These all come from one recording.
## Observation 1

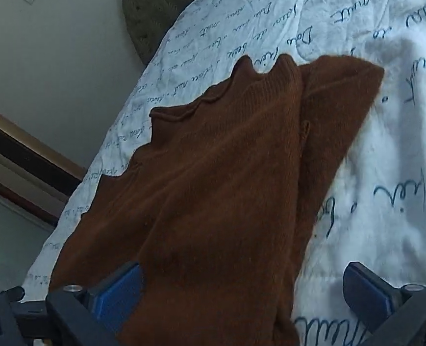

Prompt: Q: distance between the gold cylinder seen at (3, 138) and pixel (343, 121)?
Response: 1111 millimeters

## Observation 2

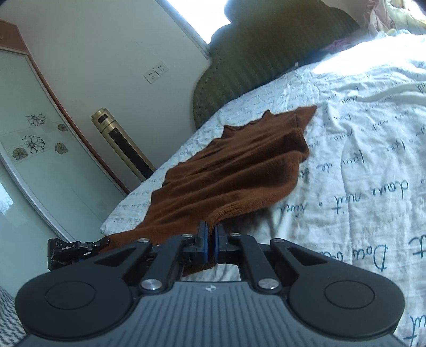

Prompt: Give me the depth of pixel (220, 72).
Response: 1292 millimeters

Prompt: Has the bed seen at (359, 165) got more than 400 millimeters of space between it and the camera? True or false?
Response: false

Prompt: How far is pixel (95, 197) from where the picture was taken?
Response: 1095 millimeters

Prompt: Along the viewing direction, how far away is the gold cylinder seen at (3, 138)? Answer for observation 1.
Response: 1026 millimeters

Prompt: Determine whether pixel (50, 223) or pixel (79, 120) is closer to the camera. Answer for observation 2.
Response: pixel (50, 223)

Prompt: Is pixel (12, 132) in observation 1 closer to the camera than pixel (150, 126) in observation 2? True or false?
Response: true

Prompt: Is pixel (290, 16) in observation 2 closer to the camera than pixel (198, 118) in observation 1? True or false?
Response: false

